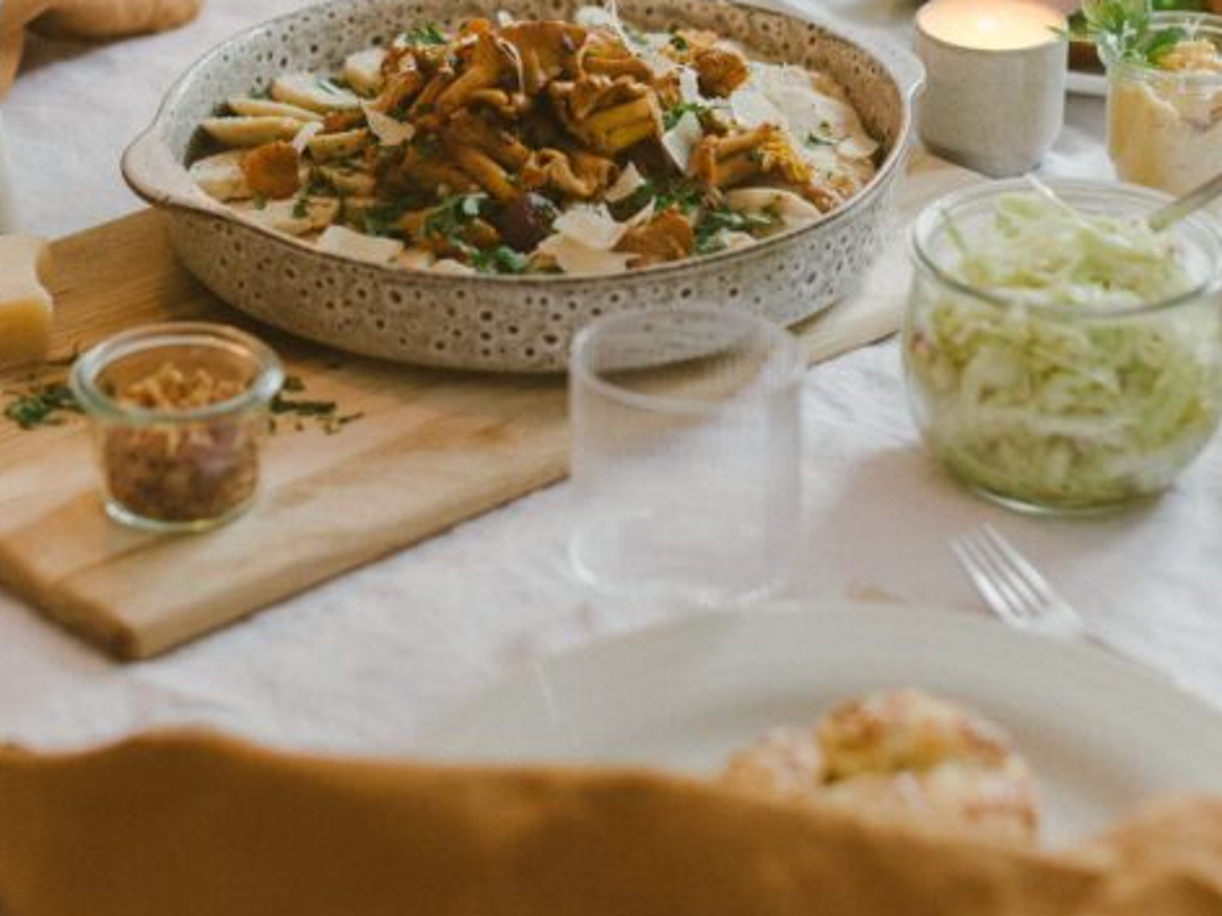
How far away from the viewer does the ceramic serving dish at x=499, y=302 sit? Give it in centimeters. 142 cm
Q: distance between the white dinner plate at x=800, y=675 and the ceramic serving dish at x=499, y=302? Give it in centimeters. 21 cm
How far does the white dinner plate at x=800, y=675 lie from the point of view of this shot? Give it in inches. 50 in
